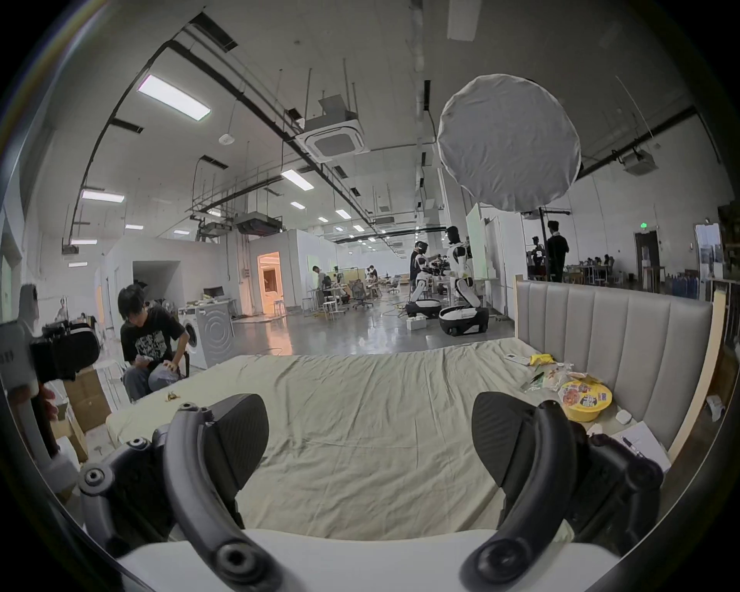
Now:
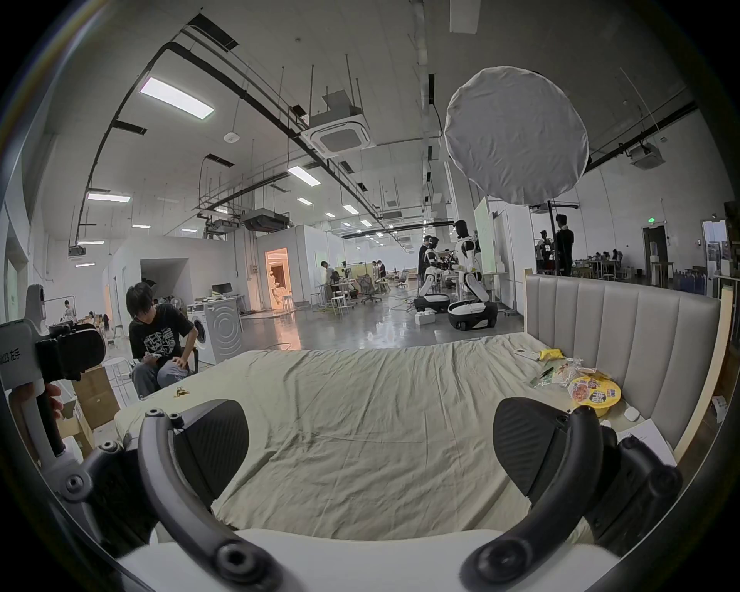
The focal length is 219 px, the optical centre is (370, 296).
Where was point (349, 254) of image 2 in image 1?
[341, 259]
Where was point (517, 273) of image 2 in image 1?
[508, 279]
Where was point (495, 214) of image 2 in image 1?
[487, 220]
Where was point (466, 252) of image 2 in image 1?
[457, 258]
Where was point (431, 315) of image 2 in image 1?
[422, 320]
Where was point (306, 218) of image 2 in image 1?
[299, 222]
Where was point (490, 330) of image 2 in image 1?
[481, 335]
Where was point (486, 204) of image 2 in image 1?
[478, 210]
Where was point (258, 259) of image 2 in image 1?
[250, 263]
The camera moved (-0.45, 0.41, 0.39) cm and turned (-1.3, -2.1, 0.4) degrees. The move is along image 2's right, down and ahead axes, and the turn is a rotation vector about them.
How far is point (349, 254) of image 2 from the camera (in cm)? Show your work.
In image 1: (341, 259)
Lens distortion: small
With the camera's turn undone = (341, 259) rotated by (1.3, 2.1, -0.4) degrees = (349, 254)
Parallax in x = 349 - 349 = 0 px, too small to triangulate
Depth ≈ 778.1 cm
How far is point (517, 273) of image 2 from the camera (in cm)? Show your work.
In image 1: (508, 279)
Lens distortion: too large to triangulate
Depth ≈ 296.1 cm
